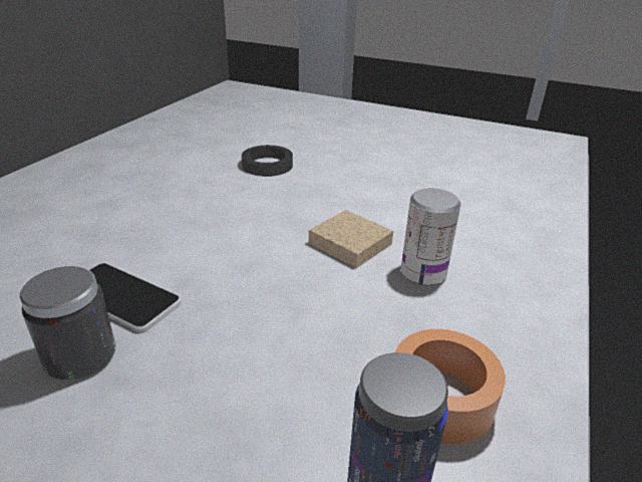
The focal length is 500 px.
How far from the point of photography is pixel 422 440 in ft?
1.129

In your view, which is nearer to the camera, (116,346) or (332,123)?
(116,346)

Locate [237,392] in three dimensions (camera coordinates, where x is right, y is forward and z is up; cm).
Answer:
(-8.9, 53.7, -16.1)

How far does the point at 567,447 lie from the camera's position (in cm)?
49.0

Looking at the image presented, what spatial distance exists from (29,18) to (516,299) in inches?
38.03

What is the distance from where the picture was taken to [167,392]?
53.4 cm

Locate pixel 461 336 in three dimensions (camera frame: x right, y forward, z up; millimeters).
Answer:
(153, 548, -104)

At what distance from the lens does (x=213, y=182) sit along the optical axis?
3.133ft

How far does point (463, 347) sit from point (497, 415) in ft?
0.243

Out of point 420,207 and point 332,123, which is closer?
point 420,207

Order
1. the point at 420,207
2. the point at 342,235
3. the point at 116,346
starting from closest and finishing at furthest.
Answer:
the point at 116,346
the point at 420,207
the point at 342,235

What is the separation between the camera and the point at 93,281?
525mm

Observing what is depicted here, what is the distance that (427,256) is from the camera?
0.671 m

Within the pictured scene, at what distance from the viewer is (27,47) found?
36.78 inches

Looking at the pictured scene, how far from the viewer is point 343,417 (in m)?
0.513

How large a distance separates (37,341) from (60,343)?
0.025 meters

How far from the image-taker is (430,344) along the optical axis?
0.545m

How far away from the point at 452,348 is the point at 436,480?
0.457 feet

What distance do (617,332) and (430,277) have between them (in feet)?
4.406

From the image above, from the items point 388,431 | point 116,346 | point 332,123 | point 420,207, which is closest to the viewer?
point 388,431

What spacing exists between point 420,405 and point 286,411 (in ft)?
0.695

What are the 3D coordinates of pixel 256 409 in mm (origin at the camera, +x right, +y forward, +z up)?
(-67, 519, -173)

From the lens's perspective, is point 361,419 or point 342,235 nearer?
point 361,419
